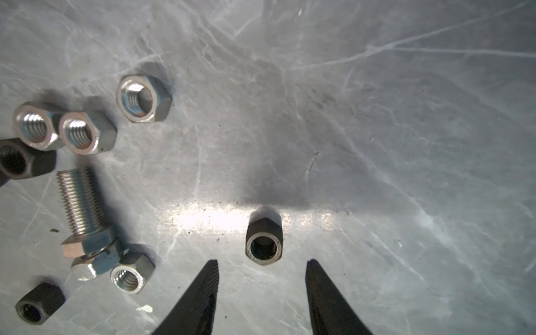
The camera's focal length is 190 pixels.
Q: In an unaltered print of this photo, which half, right or left, should you tell a friend to check for the silver nuts located at x=143, y=98?
A: left
Q: To push the black nut located at x=263, y=245 toward the silver nuts located at x=143, y=98, which side of the black nut located at x=263, y=245 does my hand go on, left or right, from the camera's view?
A: right
Q: In a Cartesian frame with y pointing up over the image, would subtracting the y of the black nut located at x=263, y=245 from the y of the silver nuts located at x=143, y=98 give a negative or positive number?
A: positive
